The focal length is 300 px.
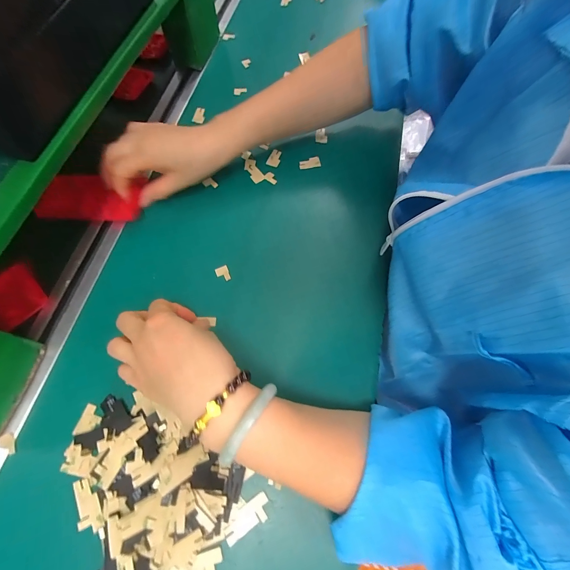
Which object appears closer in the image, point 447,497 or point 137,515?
point 447,497

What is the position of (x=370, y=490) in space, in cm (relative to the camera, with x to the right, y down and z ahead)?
(5.7, 13.6, 19.8)

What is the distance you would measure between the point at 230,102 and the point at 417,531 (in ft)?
1.687

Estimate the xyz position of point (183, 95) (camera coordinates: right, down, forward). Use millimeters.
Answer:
(-146, -271, 427)

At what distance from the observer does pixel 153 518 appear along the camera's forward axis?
22.9 centimetres

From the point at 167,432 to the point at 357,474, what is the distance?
161mm

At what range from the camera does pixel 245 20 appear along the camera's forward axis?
496mm

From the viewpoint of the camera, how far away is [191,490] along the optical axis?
239 millimetres

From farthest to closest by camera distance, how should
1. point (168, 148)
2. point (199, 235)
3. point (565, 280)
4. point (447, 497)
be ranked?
point (199, 235) → point (168, 148) → point (447, 497) → point (565, 280)

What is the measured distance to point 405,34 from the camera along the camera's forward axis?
11.09 inches

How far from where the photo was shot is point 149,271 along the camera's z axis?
32.6 cm

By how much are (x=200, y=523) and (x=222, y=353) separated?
135 millimetres

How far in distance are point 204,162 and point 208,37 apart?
26.3 cm

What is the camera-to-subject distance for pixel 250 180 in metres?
0.377

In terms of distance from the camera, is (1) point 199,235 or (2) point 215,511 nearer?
(2) point 215,511

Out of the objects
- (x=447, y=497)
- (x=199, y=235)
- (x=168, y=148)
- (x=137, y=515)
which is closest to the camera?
(x=447, y=497)

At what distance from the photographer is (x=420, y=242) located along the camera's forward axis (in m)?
0.242

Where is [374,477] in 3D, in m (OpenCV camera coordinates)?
(0.060, 0.129, 0.200)

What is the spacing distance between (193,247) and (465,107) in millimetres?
302

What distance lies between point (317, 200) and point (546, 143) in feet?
0.728

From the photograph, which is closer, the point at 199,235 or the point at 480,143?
the point at 480,143

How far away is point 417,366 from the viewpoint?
31.4 centimetres

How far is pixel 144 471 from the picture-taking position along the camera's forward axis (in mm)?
246
